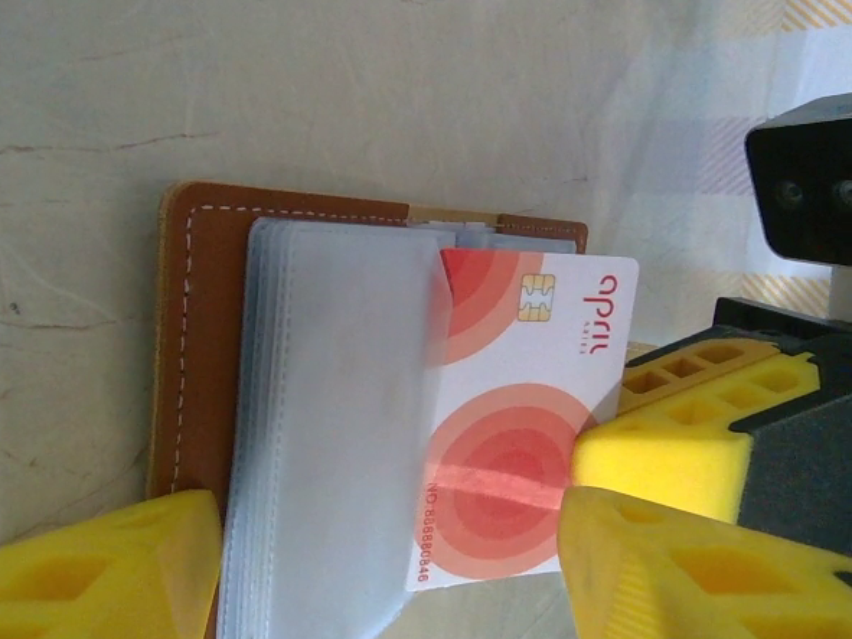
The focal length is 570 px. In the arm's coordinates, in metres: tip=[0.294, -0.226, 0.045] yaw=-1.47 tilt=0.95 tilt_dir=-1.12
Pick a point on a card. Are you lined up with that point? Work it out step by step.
Card: pixel (529, 374)
Going straight down, the gripper lands at: (316, 490)
Offset right in the picture ≈ 0.057 m
Offset up in the picture ≈ 0.010 m
Picture right, in the arm's axes = (cos(yaw), sin(yaw)) = (cos(-1.47), sin(-1.47)) = (0.101, -0.995)
Picture up, in the arm's axes = (-sin(yaw), cos(yaw)) = (0.995, 0.101)
Move = offset right · picture right + offset up · picture up = 0.057 · (0.101, -0.995) + 0.010 · (0.995, 0.101) = (0.016, -0.056) m
New position = tip + move = (0.294, -0.226) + (0.016, -0.056) = (0.310, -0.282) m
Length of the move = √(0.016² + (-0.056)²) = 0.058 m
Lined up (within 0.02 m)? 0.058 ≥ 0.02, so no
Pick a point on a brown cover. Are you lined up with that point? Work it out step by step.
Brown cover: pixel (206, 217)
Going straight down, the gripper lands at: (316, 490)
Offset right in the picture ≈ -0.016 m
Offset up in the picture ≈ 0.049 m
Picture right, in the arm's axes = (cos(yaw), sin(yaw)) = (cos(-1.47), sin(-1.47)) = (0.101, -0.995)
Picture up, in the arm's axes = (-sin(yaw), cos(yaw)) = (0.995, 0.101)
Move = offset right · picture right + offset up · picture up = -0.016 · (0.101, -0.995) + 0.049 · (0.995, 0.101) = (0.047, 0.021) m
New position = tip + move = (0.294, -0.226) + (0.047, 0.021) = (0.341, -0.205) m
Length of the move = √(0.047² + 0.021²) = 0.051 m
Lined up (within 0.02 m)? 0.051 ≥ 0.02, so no
